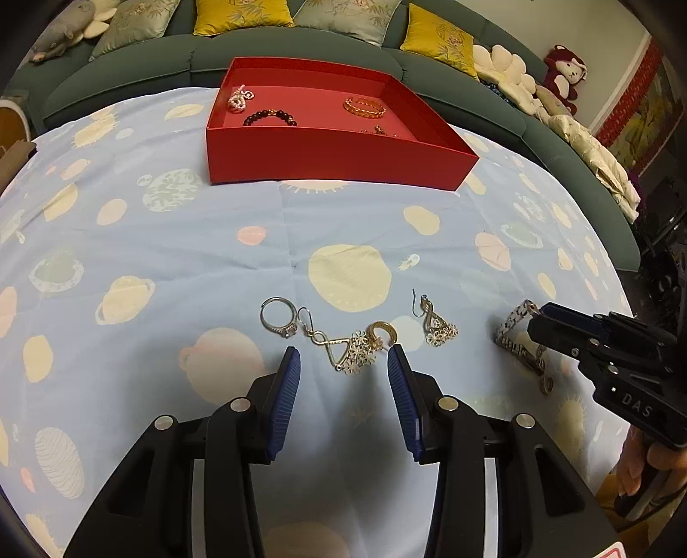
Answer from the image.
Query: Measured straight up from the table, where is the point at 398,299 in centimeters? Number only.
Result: 0.0
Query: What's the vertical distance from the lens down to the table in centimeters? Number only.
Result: 13.7
